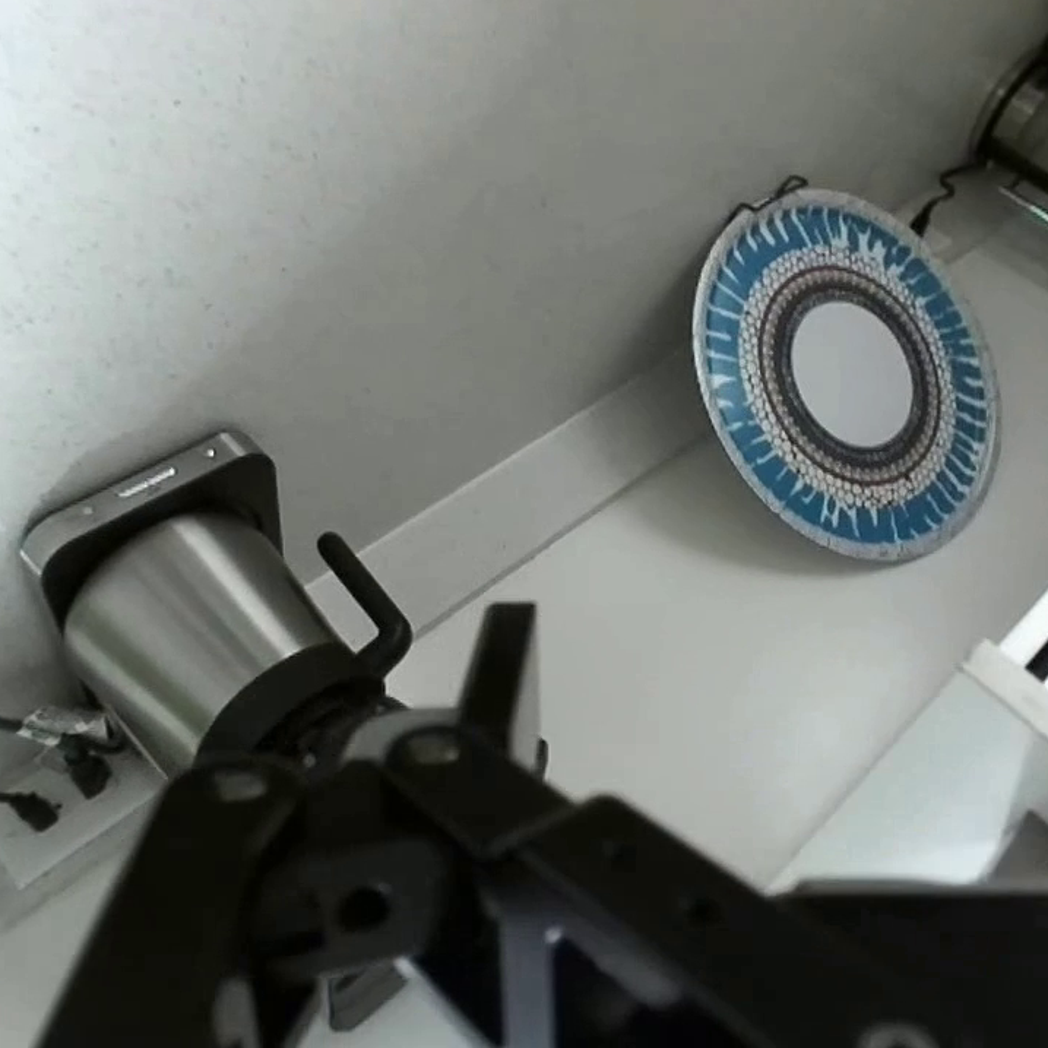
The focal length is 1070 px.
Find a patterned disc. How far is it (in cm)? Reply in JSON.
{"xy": [847, 377], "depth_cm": 117.6}
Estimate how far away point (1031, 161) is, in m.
1.52
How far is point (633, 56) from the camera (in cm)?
83.7
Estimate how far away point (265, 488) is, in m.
0.79
